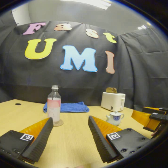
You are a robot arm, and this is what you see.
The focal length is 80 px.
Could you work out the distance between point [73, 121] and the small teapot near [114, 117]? 22.1 centimeters.
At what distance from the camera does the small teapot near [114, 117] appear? 30.2 centimeters.
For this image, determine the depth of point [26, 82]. 53.7 centimeters.
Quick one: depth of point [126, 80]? 91.4 centimeters.
